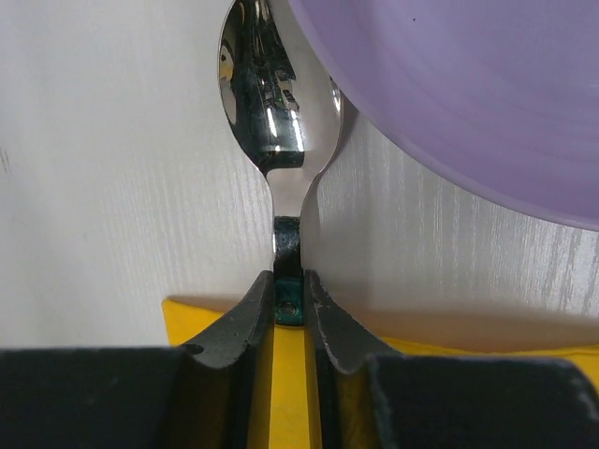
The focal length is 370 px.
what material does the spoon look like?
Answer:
Shiny metal, likely stainless steel.
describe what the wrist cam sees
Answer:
A shiny spoon lies on a pale surface between the dark gripper fingers, with a purple round dish at the upper right and something flat and yellow along the bottom.
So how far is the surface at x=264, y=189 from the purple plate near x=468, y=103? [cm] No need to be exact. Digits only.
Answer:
8
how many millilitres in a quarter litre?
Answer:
A quarter litre is 250 millilitres.
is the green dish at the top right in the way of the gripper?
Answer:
The dish there is purple, not green.
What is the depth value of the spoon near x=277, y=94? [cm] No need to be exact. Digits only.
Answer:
12
